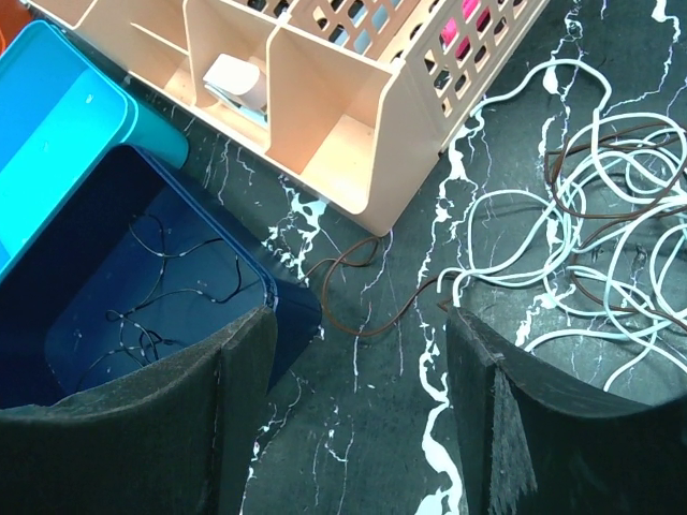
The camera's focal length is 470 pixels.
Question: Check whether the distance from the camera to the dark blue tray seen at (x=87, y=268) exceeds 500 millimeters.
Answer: no

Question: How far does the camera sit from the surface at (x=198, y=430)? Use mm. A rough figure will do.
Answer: 87

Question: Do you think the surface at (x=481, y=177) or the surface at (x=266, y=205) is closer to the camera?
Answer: surface at (x=481, y=177)

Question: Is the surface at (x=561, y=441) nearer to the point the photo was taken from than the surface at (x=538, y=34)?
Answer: yes

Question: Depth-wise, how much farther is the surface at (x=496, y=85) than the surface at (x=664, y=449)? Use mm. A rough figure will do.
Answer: 252

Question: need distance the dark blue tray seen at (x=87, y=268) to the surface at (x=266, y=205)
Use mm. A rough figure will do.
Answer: 156

